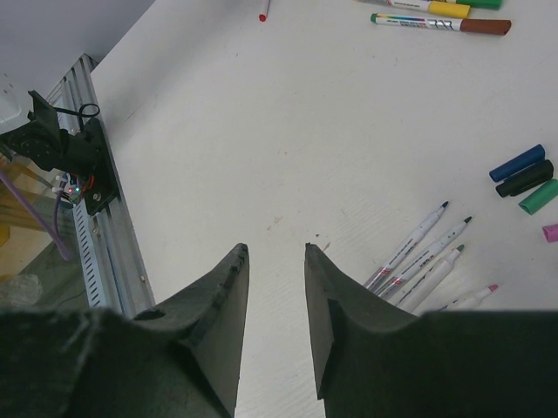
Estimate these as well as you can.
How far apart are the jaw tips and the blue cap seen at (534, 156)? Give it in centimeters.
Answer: I'd put it at 24.7 centimeters.
